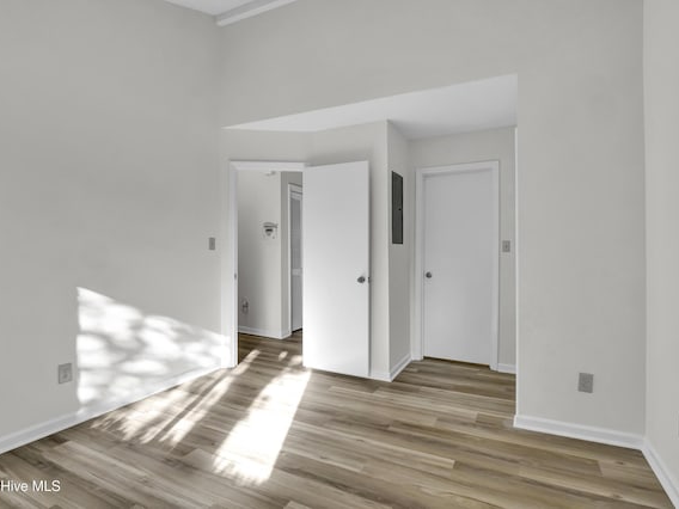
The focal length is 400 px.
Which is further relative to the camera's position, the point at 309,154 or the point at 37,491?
the point at 309,154

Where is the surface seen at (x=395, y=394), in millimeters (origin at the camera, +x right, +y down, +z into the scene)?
(463, 1171, 3323)

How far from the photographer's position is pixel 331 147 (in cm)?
388

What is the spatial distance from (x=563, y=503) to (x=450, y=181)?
3037mm

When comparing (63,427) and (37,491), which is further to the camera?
(63,427)

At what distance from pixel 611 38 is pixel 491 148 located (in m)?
1.53

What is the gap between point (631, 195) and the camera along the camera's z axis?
7.92 feet

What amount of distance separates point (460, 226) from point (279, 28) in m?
2.59

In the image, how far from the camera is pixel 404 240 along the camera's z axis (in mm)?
4108

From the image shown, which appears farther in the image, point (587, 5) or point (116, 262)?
point (116, 262)

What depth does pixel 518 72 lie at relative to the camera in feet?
8.80

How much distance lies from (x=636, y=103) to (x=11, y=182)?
382 centimetres

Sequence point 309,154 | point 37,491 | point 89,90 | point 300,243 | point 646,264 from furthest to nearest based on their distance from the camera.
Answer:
point 300,243 > point 309,154 > point 89,90 > point 646,264 > point 37,491

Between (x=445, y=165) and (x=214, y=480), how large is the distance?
3.44 meters

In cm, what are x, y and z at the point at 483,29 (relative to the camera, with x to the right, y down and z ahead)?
(100, -156, 276)

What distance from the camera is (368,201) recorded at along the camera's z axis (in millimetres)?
3590

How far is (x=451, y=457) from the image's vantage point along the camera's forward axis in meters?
2.35

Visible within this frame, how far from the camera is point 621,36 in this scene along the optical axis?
7.96 feet

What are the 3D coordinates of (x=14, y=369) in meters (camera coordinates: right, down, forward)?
(-2.00, 0.71, 2.44)

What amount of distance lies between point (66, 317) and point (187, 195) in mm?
1399

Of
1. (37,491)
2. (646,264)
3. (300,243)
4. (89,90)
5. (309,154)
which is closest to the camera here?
(37,491)

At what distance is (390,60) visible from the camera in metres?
3.06

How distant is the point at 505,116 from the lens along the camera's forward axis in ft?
11.6
